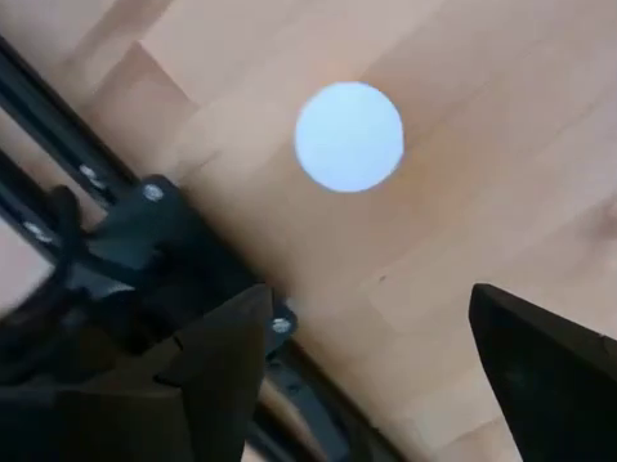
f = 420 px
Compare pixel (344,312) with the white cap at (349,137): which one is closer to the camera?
The white cap at (349,137)
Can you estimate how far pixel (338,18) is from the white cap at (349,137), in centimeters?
~8.2 centimeters
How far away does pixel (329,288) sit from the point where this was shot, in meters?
~0.266 meters
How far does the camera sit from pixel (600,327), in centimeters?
~25.4 centimeters
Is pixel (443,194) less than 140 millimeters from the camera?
No
